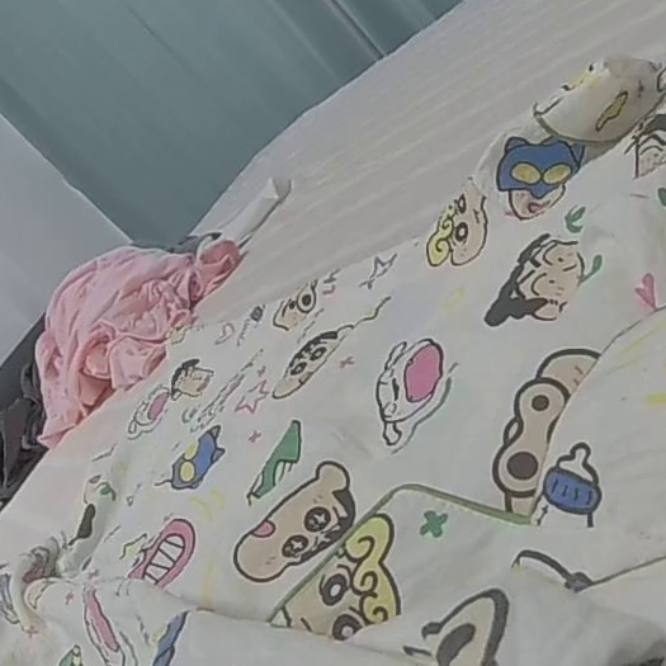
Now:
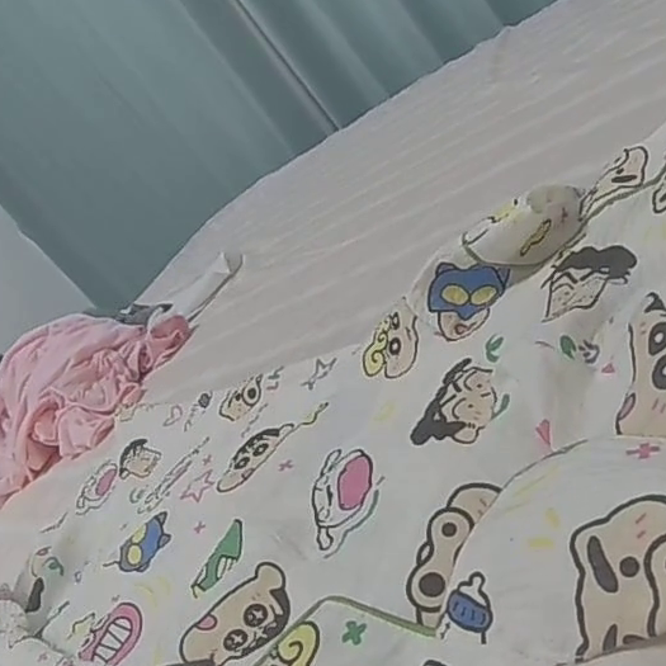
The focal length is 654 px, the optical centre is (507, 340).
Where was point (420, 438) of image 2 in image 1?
[496, 319]
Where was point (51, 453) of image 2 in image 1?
[104, 386]
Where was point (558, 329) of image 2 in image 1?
[654, 182]
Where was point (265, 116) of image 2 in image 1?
[312, 49]
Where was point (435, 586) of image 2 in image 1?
[527, 467]
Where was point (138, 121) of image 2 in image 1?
[180, 62]
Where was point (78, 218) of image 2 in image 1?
[124, 165]
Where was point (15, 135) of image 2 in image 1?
[57, 85]
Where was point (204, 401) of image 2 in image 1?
[257, 314]
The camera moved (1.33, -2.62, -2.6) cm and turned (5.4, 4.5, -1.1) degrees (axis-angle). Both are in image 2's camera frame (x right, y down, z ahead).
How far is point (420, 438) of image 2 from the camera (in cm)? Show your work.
Match in image 1: (496, 319)
Lens distortion: small
With the camera's turn undone = (496, 319) rotated by (-5.4, -4.5, 1.1) degrees = (444, 380)
Shift in y = 380 − 438 = -58 px
Pixels from centre = 380 − 340 = 40 px
Depth = (focal length × move down − pixels from centre × move ahead) / shift = (654 × (-2.62) − 40 × (-2.6)) / (-58) = (-1713.48 − (-104)) / (-58) = -1609.48 / (-58) = 27.7 cm
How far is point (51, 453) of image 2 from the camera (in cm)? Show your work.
Match in image 1: (104, 386)
Lens distortion: too large to triangulate
Depth by eye ≈ 71.1 cm
